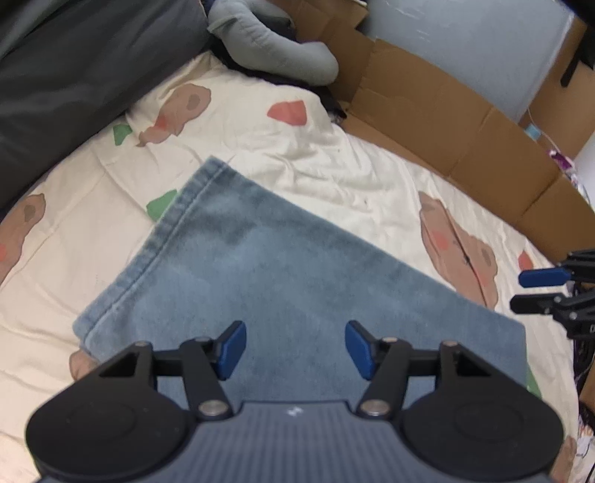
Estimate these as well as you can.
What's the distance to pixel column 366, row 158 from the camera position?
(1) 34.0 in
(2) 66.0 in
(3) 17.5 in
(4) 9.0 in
(3)
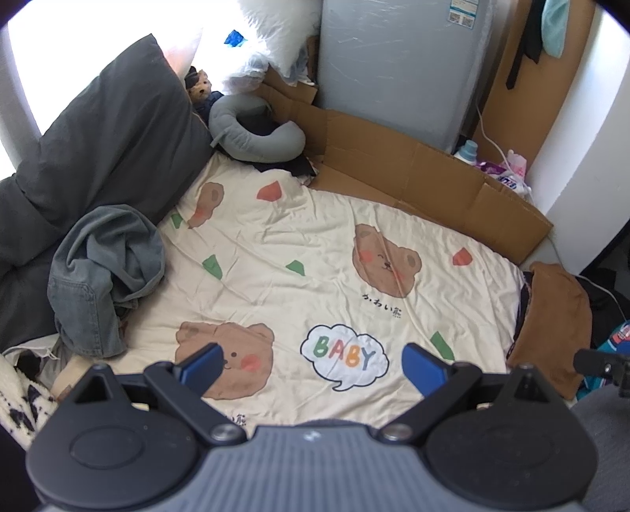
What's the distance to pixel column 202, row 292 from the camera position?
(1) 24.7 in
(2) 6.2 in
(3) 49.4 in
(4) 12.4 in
(1)
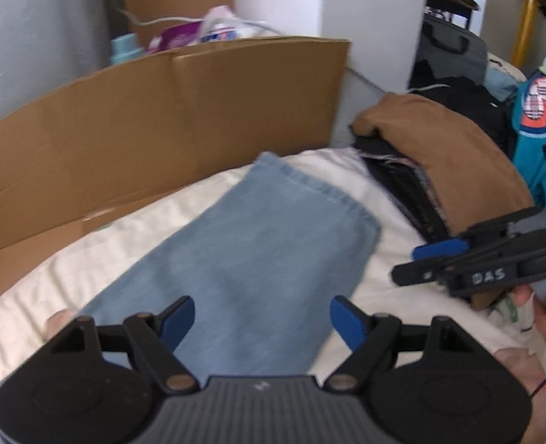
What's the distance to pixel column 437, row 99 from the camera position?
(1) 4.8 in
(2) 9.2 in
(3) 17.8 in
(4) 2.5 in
(3)
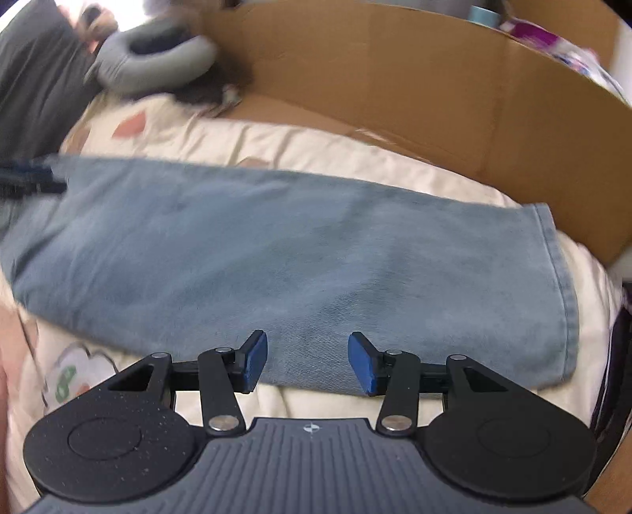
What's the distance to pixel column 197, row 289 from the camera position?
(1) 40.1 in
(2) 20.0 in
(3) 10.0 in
(3)
